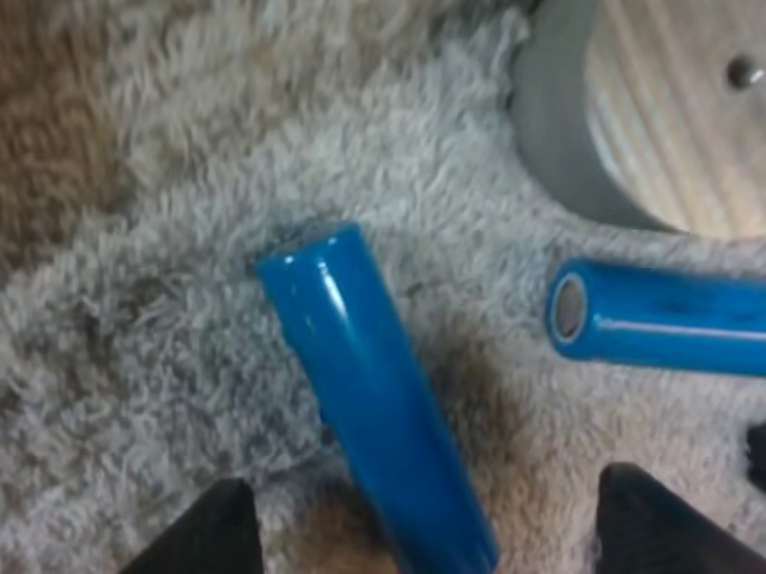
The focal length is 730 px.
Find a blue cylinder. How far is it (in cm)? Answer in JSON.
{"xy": [326, 289], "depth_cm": 11.0}
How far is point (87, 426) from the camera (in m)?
0.12
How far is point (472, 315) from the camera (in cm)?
13.3
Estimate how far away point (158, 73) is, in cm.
11.4
